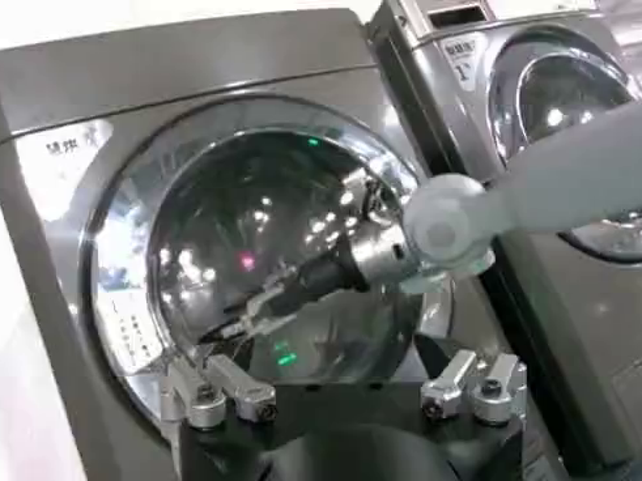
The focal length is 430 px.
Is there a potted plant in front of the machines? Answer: No, there isn't.
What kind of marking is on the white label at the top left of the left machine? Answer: Dark printed characters
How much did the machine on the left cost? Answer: The photo doesn't show what that machine cost, so I can't tell.
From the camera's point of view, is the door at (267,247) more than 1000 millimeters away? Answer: no
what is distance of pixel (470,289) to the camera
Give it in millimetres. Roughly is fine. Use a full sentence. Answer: Along the camera's viewing axis, pixel (470,289) is 810 millimeters out.
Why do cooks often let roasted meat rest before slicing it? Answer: Resting helps the meat hold on to its juices when it is cut.
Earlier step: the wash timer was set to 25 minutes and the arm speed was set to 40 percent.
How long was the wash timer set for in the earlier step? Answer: The wash timer was set for 25 minutes.
